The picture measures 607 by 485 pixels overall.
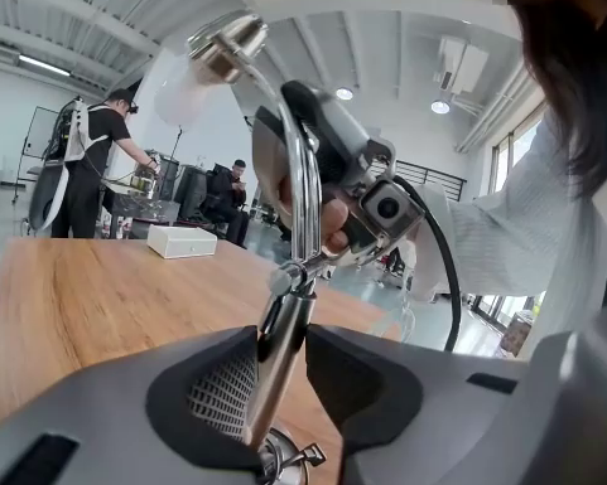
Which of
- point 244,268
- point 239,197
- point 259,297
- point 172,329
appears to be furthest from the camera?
point 239,197

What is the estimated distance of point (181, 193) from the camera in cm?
301.4

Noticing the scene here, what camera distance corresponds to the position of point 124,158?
1.652m

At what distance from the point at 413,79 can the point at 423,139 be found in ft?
7.071

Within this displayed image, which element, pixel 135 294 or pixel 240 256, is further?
pixel 240 256

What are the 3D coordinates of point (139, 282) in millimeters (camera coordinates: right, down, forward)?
(-421, 110, 386)

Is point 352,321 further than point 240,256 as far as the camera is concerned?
No

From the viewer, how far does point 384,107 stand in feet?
20.896

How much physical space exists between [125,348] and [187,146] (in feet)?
12.599

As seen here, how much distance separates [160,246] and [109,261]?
0.187m

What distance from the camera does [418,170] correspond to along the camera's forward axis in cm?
619.7

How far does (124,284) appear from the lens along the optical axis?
1.149 feet

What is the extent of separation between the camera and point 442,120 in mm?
5610

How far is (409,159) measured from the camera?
631.4 cm

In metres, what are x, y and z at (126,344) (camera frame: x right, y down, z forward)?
(-0.287, 0.176, 0.218)

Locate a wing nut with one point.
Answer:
(308,454)

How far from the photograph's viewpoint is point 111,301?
0.280 metres

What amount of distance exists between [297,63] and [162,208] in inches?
315.38
